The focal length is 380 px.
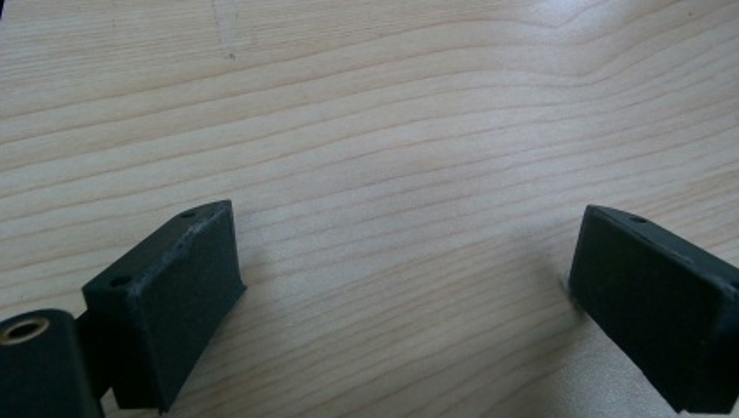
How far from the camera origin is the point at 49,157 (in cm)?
11.5

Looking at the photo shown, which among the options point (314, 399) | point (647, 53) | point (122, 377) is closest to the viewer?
point (122, 377)

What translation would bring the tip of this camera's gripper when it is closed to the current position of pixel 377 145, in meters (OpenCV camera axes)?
(-0.007, -0.027, 0.004)

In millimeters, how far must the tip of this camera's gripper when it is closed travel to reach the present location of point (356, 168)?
24

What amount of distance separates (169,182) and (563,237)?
11.5 centimetres

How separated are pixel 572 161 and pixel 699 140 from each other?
1.72 inches

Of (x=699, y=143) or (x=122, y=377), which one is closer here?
(x=122, y=377)

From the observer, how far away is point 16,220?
10.6 centimetres

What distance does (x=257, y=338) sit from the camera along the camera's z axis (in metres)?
0.093

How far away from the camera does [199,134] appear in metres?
0.119

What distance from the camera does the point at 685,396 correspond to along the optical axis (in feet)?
0.203

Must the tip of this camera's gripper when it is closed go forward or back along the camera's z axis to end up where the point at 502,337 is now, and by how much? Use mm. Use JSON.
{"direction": "back", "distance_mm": 20}

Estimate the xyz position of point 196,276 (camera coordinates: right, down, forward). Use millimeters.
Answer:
(-33, 13, 72)

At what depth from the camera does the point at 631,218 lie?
78 millimetres

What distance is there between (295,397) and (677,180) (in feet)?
0.410

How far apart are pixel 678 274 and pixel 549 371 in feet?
0.133

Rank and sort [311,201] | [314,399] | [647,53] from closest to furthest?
[314,399] < [311,201] < [647,53]

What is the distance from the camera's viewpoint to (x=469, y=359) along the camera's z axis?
3.59 inches

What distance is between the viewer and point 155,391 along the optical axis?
62 mm

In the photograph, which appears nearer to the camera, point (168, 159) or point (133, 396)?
point (133, 396)

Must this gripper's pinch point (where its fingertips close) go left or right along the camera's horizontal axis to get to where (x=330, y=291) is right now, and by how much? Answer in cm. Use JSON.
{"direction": "left", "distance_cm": 2.0}

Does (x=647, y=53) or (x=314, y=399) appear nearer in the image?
(x=314, y=399)

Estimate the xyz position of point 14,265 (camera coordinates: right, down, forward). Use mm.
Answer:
(-95, 15, 101)

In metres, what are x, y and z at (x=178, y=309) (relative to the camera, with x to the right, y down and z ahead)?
(-0.034, 0.018, 0.067)

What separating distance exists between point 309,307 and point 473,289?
0.043 meters

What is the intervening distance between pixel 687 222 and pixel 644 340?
0.059 meters

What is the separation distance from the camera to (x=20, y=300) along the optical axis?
0.317 ft
